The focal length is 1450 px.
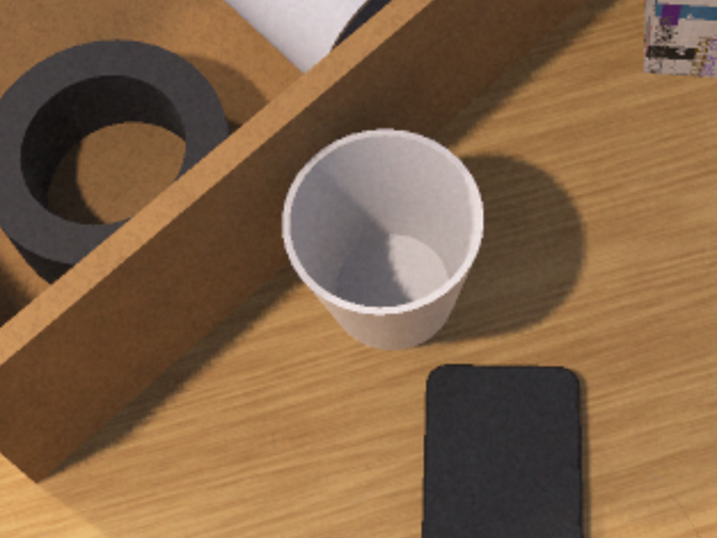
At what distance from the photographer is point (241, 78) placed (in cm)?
72.5

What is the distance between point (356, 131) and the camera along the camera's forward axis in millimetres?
638

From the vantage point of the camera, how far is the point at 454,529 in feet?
2.066

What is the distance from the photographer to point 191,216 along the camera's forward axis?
0.579 metres

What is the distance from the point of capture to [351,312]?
23.41 inches

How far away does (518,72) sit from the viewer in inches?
28.28

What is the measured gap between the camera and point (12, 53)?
740mm

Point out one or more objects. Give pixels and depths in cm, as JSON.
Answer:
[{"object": "phone", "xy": [502, 536], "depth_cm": 62.7}]

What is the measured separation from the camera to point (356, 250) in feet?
2.248
